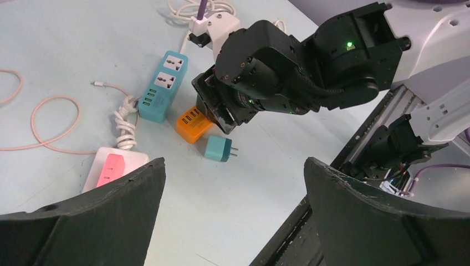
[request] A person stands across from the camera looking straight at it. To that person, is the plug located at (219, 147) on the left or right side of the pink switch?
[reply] Left.
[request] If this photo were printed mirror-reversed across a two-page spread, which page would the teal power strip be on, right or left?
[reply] Right.
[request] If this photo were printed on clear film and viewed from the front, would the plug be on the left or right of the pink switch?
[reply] Right.
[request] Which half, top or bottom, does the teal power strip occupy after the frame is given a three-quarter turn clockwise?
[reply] Bottom.
